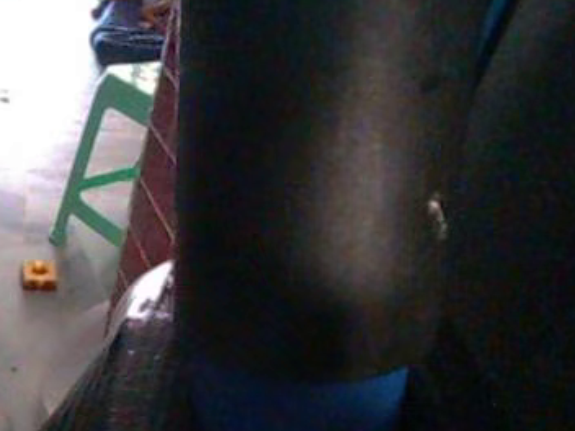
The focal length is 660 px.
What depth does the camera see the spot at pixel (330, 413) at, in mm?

61 mm

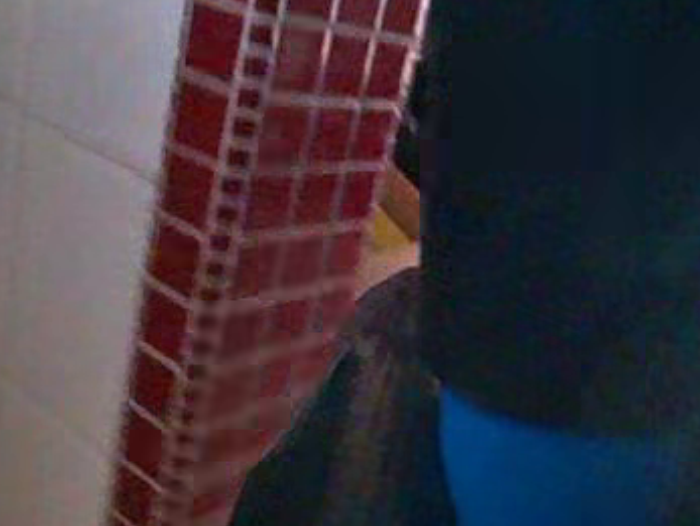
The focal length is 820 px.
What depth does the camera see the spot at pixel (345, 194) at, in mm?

649 mm

